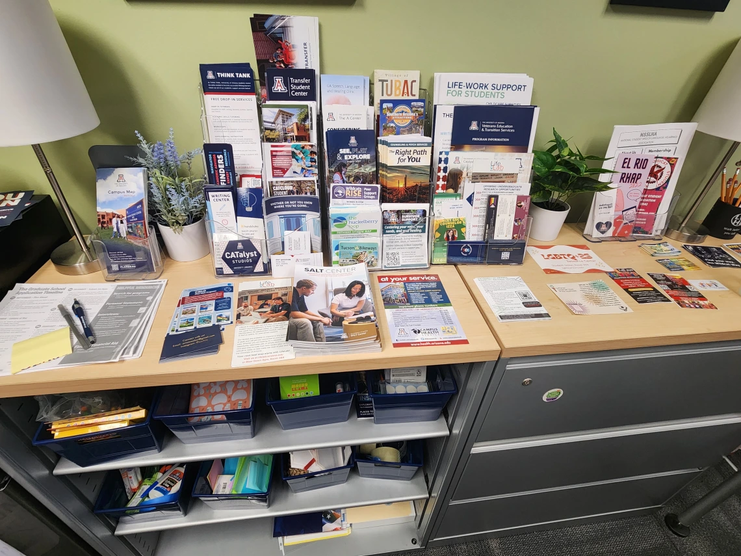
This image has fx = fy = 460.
- Of the lamp stand at pixel (68, 250) and the brochure with people photo at pixel (332, 311), which is a longer way from the camera?
- I'd go with the lamp stand.
- Which object has the greater depth, the blue plastic bin at pixel (109, 439) or the clear acrylic brochure holder at pixel (631, 226)?
- The more distant is the clear acrylic brochure holder.
